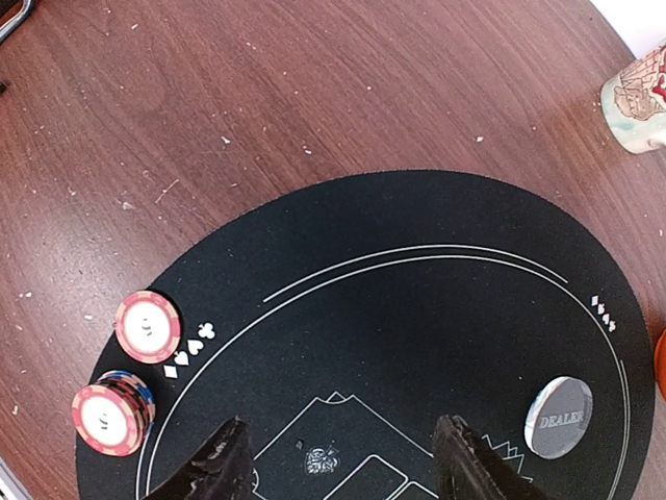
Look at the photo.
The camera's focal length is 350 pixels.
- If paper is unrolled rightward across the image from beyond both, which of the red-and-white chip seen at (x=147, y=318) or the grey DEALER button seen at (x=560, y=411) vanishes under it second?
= the grey DEALER button
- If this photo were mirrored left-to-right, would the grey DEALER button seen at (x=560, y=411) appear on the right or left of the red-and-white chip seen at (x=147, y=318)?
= left
